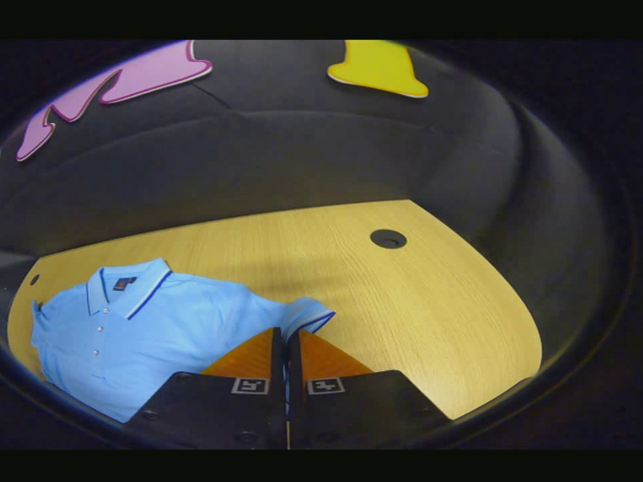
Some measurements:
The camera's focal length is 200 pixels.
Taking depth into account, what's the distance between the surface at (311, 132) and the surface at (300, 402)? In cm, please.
approx. 33.5 cm
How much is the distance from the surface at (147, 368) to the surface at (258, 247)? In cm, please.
approx. 24.7 cm
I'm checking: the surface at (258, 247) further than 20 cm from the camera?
yes
